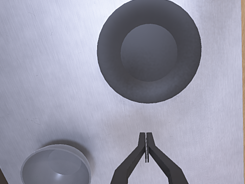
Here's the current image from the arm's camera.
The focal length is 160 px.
How should the TCP move vertically in its camera image, up or down, to point straight at the bowl near column 55, row 171? Tell me briefly.
Answer:
Down from the camera's view.
Robot self-check: advance 50 millimeters in gripper direction; still short of the bowl near column 55, row 171?
Answer:
yes
How far is the bowl near column 55, row 171 displaced sideways from the gripper fingers? [millimetres] Tell me briefly.
Answer:
For the bowl near column 55, row 171: 177 millimeters left.
